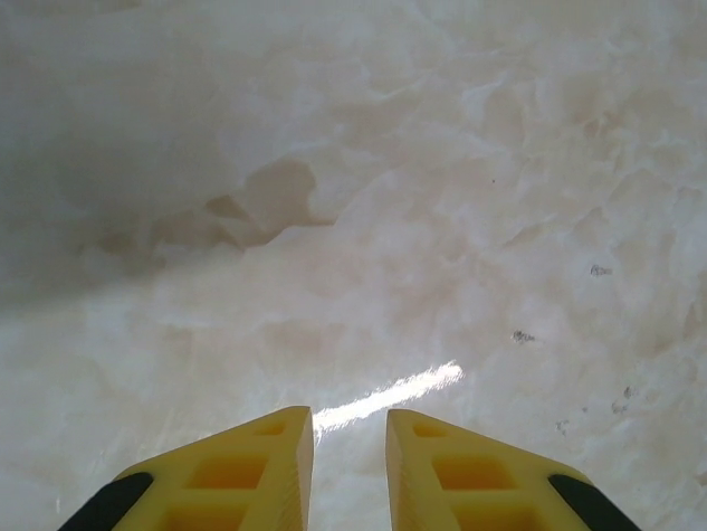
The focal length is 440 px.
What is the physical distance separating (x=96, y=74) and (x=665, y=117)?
251 mm

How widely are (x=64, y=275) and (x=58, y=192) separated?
1.03 inches

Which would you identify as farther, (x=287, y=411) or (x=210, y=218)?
(x=210, y=218)

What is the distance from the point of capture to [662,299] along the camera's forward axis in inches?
9.15

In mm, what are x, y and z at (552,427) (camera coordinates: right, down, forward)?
(98, 80, 215)

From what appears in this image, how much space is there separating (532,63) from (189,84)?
0.465 ft

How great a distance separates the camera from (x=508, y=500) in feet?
0.192

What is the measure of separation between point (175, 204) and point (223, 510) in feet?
0.370

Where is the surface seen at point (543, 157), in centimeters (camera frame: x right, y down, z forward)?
(8.5, -4.8, 19.7)

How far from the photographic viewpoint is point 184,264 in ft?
0.494

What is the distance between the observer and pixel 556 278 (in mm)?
207

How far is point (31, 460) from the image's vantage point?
0.461ft

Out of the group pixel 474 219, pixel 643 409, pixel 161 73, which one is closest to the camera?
pixel 161 73

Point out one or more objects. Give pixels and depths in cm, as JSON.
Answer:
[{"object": "pale marbled beige tabletop", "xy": [443, 164], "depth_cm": 18.0}]

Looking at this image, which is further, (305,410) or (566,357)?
(566,357)

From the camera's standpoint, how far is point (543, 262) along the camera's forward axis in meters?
0.203

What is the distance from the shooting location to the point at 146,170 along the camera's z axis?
144 millimetres

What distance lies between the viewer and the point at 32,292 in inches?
5.35
